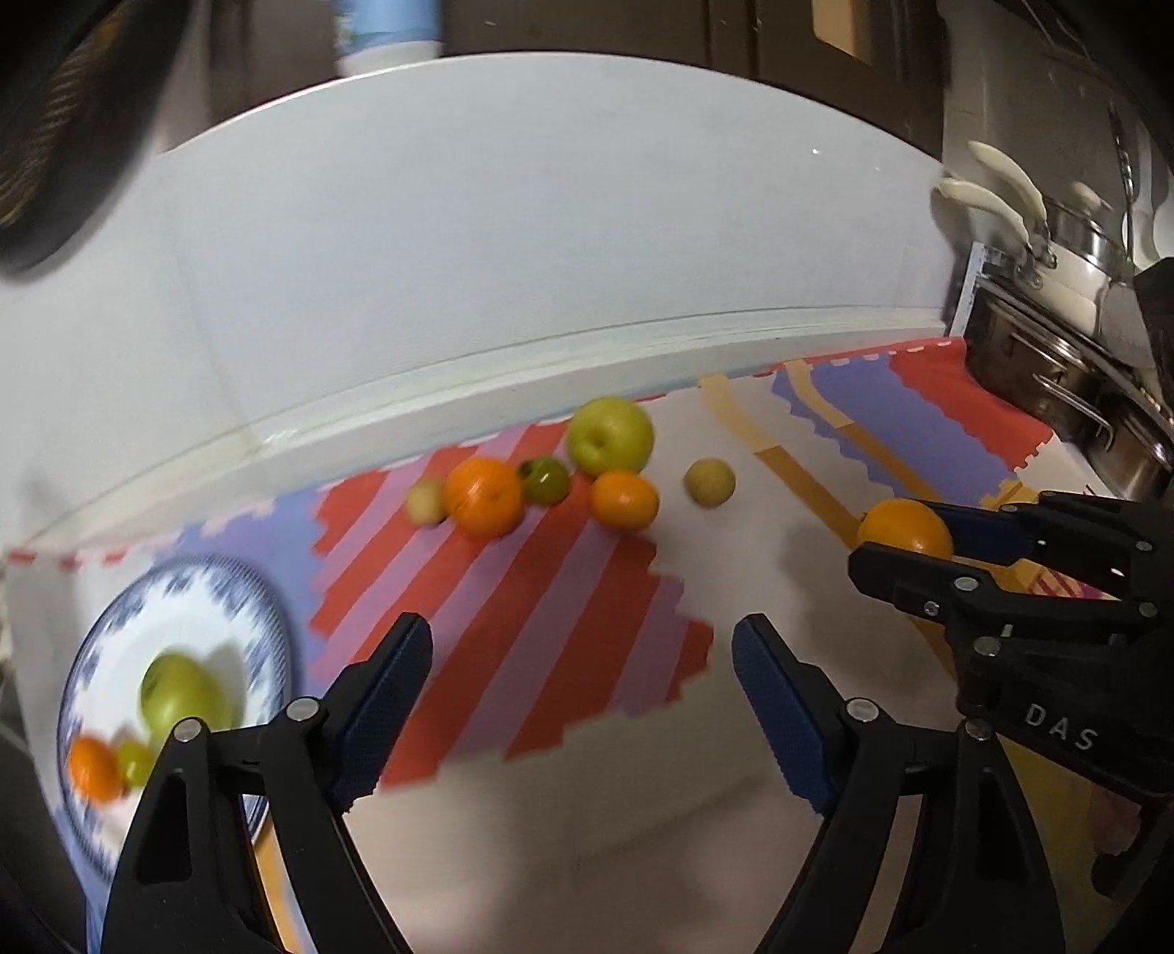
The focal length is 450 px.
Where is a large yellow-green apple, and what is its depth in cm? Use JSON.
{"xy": [609, 432], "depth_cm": 23.4}
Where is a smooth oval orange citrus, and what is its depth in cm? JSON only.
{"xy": [483, 488], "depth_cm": 21.2}
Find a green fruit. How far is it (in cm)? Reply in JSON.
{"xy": [544, 475], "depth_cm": 23.5}
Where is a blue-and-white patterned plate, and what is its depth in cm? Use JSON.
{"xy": [205, 607], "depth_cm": 18.7}
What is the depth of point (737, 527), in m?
0.232
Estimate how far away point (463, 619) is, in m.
0.197
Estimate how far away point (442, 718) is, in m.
0.162
